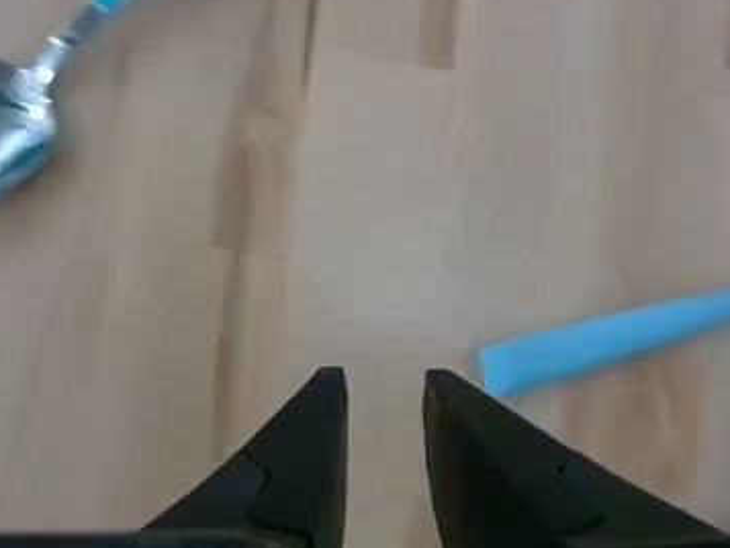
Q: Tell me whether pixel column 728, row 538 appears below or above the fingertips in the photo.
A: In the photo, pixel column 728, row 538 is below the fingertips.
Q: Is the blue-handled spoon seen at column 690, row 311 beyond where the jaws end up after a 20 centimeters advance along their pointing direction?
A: No.
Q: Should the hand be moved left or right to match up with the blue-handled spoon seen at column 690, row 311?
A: I'm going with right.
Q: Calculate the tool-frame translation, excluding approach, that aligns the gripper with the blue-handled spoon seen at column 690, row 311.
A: Go 9.7 centimeters right and 2.0 centimeters down.
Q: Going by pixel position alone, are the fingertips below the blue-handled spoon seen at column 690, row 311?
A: Yes.
